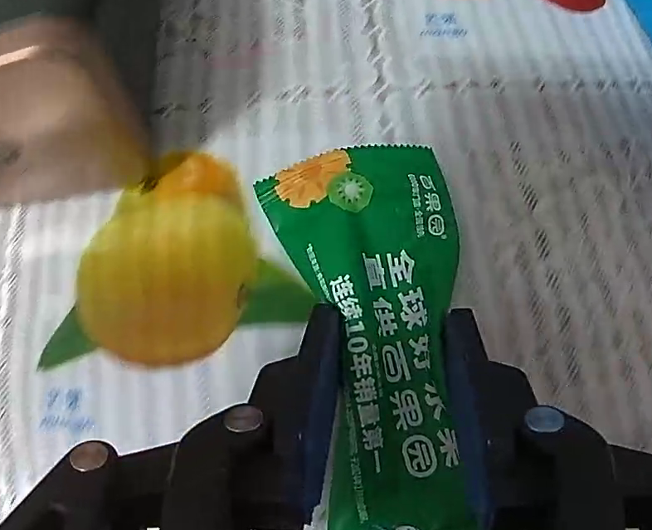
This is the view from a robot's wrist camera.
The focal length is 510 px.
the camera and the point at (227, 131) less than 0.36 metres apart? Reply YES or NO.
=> YES
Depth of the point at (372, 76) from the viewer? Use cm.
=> 15.4 centimetres.
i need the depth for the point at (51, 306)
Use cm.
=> The depth is 13.5 centimetres.
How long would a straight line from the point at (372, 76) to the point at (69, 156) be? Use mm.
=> Looks like 96 millimetres.
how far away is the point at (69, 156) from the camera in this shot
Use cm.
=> The camera is 12.4 centimetres from the point at (69, 156).
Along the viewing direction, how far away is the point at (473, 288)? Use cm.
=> 13.2 centimetres.
